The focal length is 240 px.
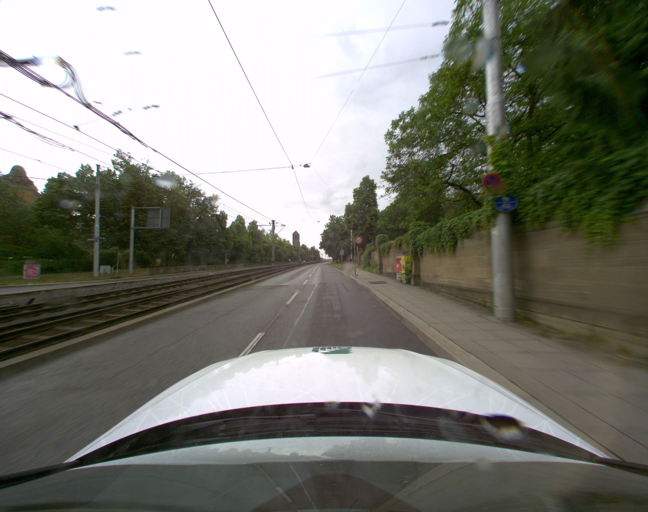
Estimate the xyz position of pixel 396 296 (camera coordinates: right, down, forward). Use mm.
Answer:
(2257, 1384, 8083)

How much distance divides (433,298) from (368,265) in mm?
19721

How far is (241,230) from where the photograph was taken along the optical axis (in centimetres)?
6037

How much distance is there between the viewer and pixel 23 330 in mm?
5586

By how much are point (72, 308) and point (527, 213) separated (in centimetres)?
1329

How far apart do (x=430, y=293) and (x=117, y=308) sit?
10599 millimetres

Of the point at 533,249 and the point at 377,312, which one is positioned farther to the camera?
the point at 377,312

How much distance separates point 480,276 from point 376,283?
5848mm

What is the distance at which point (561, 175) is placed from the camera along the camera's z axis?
3.96 metres

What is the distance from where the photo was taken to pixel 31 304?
8.93 metres

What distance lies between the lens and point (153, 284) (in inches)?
570

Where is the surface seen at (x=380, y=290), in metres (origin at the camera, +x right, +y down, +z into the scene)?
(2.07, 1.41, 9.64)

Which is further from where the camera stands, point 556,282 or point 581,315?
point 556,282

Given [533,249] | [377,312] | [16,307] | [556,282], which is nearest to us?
[556,282]

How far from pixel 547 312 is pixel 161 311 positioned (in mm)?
8996

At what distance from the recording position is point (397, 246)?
14849 millimetres

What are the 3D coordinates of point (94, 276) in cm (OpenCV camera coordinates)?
(-2125, 193, 2199)

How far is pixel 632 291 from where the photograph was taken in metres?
3.23

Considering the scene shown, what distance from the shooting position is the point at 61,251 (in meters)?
25.8

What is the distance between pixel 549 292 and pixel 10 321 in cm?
1210

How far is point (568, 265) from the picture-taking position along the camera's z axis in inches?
162

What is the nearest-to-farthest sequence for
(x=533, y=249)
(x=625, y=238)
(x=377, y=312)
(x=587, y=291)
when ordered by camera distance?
(x=625, y=238) → (x=587, y=291) → (x=533, y=249) → (x=377, y=312)

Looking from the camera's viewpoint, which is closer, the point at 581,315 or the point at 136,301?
the point at 581,315
